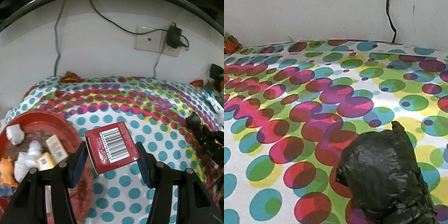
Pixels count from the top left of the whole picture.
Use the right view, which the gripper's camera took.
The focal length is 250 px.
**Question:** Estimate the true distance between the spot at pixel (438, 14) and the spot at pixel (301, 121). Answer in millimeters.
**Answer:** 194 millimeters.

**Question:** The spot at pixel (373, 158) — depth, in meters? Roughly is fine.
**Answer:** 0.11 meters.

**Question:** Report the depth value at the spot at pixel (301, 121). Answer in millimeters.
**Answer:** 216 millimeters.

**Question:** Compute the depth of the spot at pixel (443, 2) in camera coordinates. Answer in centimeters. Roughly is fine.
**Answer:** 25 centimeters.

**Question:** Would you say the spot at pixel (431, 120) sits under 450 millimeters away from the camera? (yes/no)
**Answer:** Yes.

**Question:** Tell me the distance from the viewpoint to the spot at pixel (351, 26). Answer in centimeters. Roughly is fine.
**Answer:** 33 centimeters.

